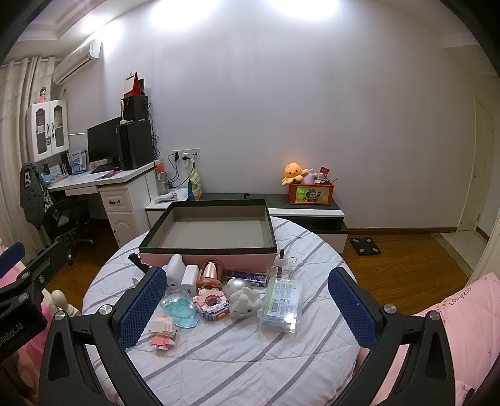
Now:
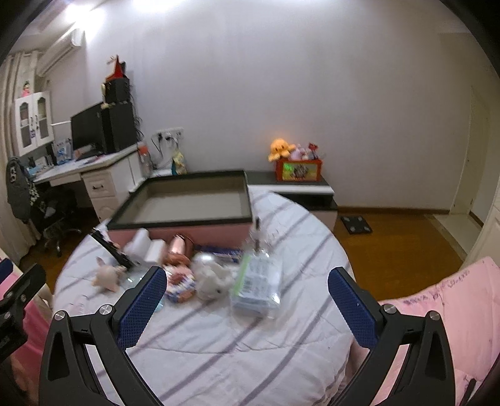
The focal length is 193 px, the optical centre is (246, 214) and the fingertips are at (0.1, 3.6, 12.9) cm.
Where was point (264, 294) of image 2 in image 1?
[288, 314]
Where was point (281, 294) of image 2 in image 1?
[301, 313]
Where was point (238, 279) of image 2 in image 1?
[266, 301]
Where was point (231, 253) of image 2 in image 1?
[257, 278]
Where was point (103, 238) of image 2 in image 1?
[140, 261]
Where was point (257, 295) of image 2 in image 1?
[282, 314]
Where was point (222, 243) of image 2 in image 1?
[249, 269]
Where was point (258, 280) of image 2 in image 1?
[282, 302]
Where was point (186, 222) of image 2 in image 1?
[216, 249]
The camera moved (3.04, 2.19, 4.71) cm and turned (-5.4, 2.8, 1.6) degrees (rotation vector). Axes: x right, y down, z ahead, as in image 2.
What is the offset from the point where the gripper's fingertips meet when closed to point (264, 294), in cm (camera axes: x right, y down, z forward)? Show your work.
Same point in image 1: (288, 314)
Lens distortion: too large to triangulate
Depth by eye ≈ 21.1 cm
Right of the camera ≈ 2.1 cm
Down from the camera ≈ 9.4 cm
Offset = (right, down, depth) − fingertips = (2.1, 9.4, 21.1) − (0.1, 3.6, 12.9) = (2.0, 5.8, 8.2) cm
Is that point where the fingertips would close? no
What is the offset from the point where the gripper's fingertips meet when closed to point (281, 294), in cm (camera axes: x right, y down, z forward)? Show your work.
Same point in image 1: (301, 313)
Lens distortion: too large to triangulate
Depth by eye ≈ 24.4 cm
Right of the camera ≈ 4.8 cm
Down from the camera ≈ 10.8 cm
Offset = (right, down, depth) − fingertips = (4.8, 10.8, 24.4) − (0.1, 3.6, 12.9) = (4.7, 7.2, 11.5) cm
Is that point where the fingertips would close? no
